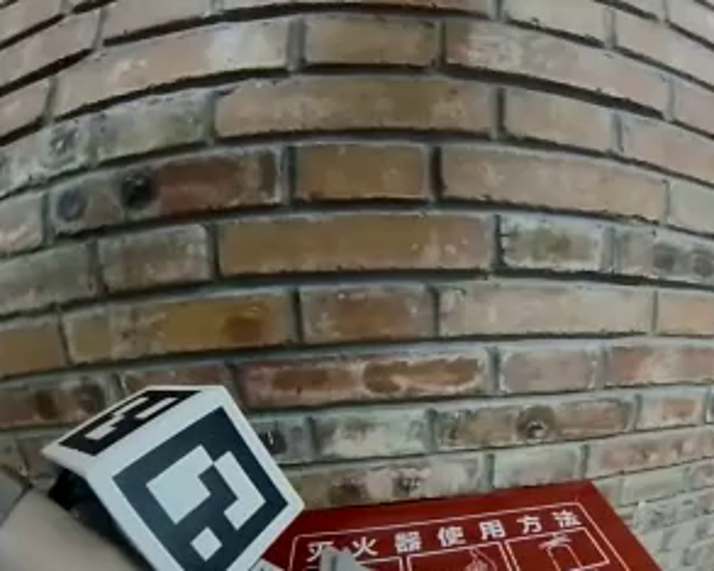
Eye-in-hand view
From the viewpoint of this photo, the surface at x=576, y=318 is 324 millimeters away.
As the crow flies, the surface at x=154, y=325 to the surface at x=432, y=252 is 259 millimeters.
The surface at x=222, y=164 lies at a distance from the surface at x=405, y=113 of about 157 millimeters.
